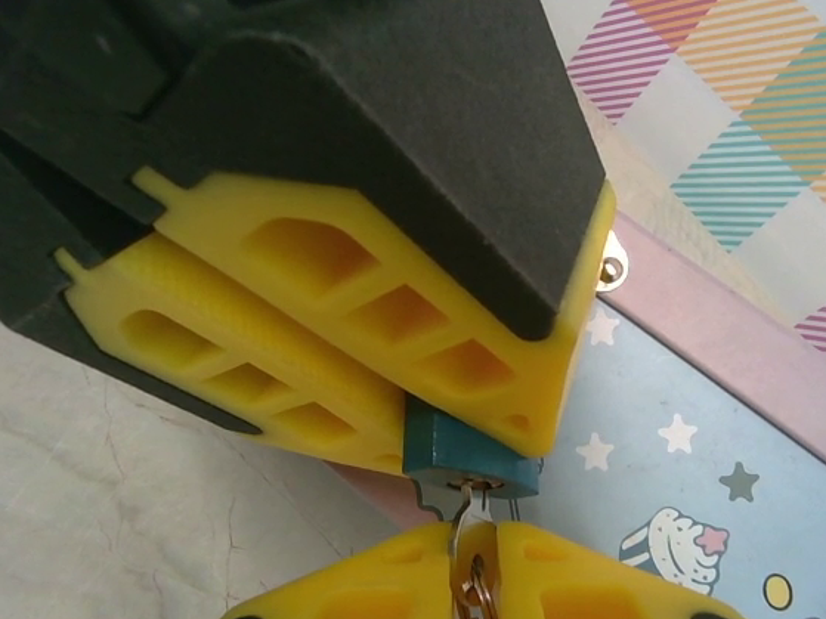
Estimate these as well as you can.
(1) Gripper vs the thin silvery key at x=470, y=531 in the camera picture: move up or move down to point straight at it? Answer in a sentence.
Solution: As shown by the wrist cam, the gripper reaches the thin silvery key at x=470, y=531 in aim by moving up.
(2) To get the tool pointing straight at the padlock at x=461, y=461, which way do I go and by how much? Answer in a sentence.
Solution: Getting the TCP in line with the padlock at x=461, y=461 takes 0.2 centimetres left and 2.3 centimetres up.
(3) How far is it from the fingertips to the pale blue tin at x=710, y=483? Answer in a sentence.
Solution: Measured from the fingertips, the pale blue tin at x=710, y=483 is 4.3 centimetres away.
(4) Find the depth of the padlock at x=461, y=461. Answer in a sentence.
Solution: The padlock at x=461, y=461 appears at a camera distance of 7.8 centimetres.
